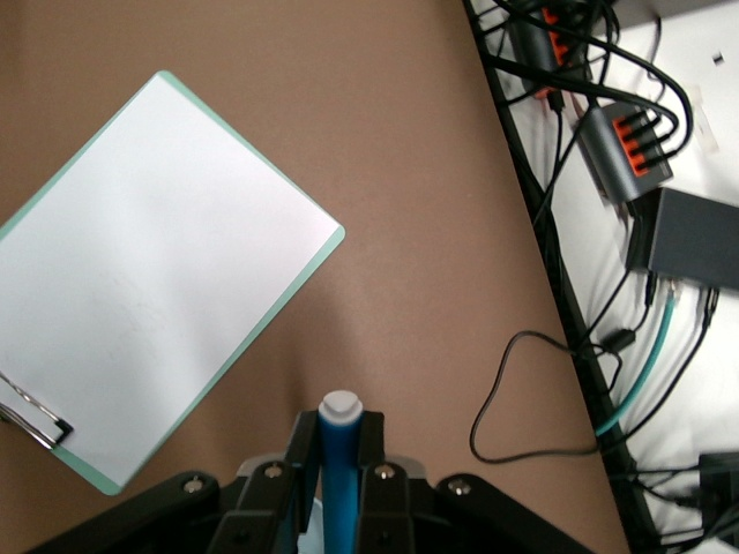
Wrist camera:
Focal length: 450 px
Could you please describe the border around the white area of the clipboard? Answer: A plain pale green edge
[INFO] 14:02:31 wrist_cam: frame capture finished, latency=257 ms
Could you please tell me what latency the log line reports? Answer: 257 ms
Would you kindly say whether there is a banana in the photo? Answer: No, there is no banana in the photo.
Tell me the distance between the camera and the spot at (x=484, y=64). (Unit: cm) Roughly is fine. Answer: 44cm
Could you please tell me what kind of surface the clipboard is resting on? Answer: A plain brown surface
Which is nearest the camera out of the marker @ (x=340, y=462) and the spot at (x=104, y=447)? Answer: the marker @ (x=340, y=462)
